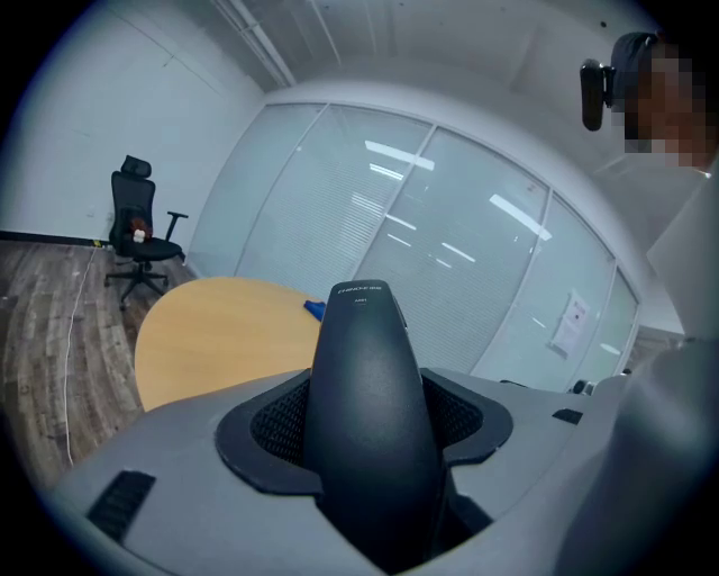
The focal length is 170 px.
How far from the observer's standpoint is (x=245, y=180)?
54.50 inches

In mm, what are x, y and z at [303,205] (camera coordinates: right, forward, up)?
(-469, 1249, 652)

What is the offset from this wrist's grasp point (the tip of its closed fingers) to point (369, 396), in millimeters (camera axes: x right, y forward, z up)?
(-5, -36, 0)

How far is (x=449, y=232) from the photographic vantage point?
40.96 inches

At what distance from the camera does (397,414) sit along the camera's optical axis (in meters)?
0.069

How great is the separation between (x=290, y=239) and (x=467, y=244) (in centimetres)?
131.8

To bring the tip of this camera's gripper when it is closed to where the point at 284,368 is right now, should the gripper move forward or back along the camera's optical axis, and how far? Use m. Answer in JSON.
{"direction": "forward", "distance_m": 0.283}

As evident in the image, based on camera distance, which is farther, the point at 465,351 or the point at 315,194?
the point at 315,194

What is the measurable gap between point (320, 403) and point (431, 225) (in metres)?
1.201

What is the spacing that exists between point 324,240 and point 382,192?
1.796ft

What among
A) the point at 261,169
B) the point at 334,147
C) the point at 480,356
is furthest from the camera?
the point at 261,169

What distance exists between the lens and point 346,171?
117.1 centimetres

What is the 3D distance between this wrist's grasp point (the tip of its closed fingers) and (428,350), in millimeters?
1147

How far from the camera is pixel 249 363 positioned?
1.122 feet

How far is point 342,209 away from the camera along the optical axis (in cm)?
118.6

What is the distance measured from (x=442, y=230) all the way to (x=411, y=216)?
0.225 meters

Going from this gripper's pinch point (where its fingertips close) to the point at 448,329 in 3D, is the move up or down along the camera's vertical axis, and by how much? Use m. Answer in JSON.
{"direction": "down", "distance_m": 0.237}

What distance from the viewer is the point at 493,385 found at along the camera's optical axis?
71 mm

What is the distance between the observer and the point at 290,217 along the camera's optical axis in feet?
4.186

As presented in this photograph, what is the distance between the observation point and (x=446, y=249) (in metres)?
1.050

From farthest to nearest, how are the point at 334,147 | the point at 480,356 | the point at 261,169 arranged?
the point at 261,169, the point at 334,147, the point at 480,356

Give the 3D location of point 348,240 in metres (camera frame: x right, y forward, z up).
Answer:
(-0.096, 1.183, 0.329)

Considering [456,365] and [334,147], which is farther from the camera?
[334,147]

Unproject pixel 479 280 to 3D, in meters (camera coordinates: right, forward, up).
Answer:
(0.785, 1.010, 0.038)

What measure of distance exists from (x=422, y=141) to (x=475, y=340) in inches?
60.65

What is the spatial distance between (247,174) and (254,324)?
69.82 inches

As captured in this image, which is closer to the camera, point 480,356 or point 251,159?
point 480,356
